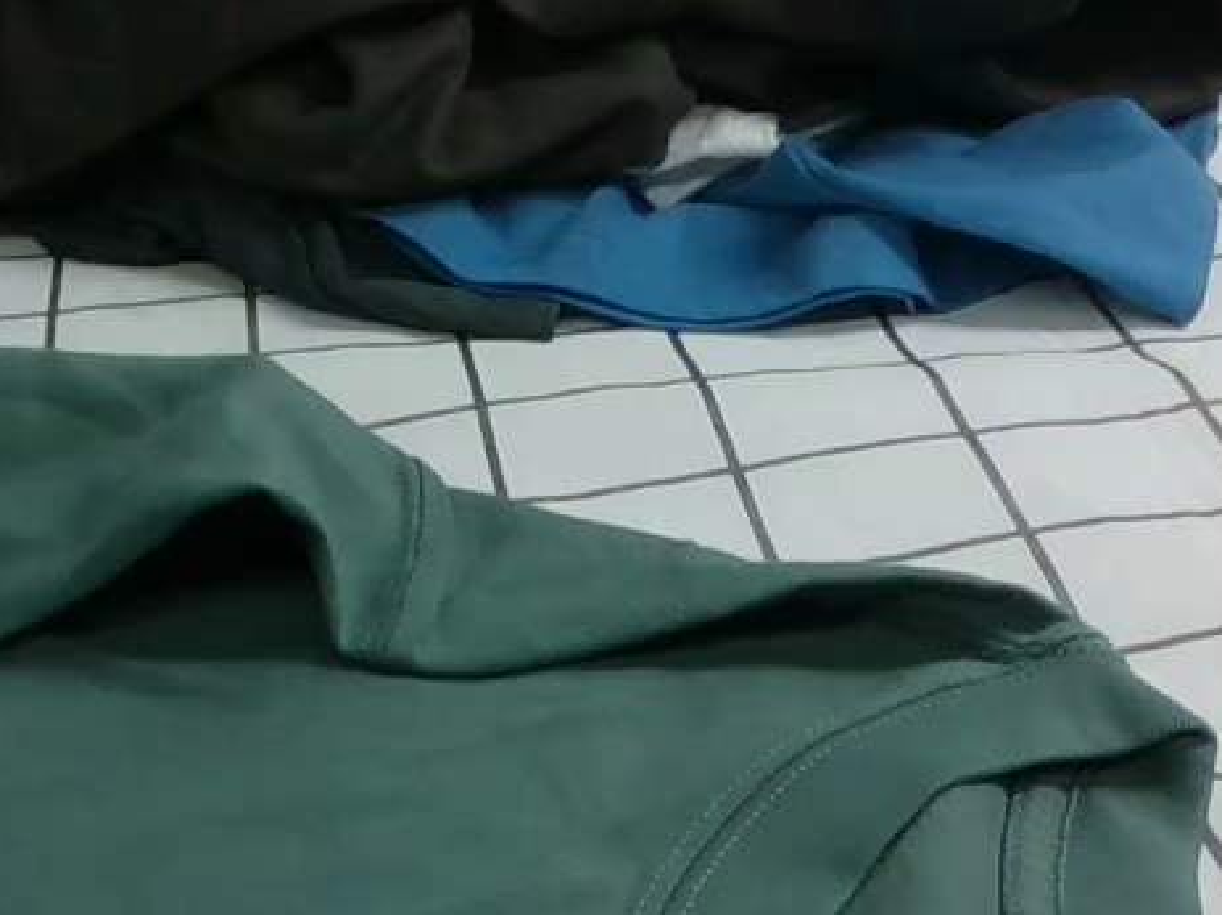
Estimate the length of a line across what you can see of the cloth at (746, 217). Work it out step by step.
Actual size ≈ 19.3 cm
Endpoints: (384, 224), (1218, 209)
Size in pixels = sqrt((1218 - 384)^2 + (224 - 209)^2) = 834 px
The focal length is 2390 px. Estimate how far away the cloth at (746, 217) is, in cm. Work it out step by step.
Depth = focal length * actual size / size in pixels = 2390 * 19.3 / 834 = 55.3 cm
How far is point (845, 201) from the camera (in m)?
0.559
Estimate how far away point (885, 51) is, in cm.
59.9
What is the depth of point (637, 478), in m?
0.489
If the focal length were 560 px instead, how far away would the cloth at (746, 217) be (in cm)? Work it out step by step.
Depth = focal length * actual size / size in pixels = 560 * 19.3 / 834 = 13.0 cm
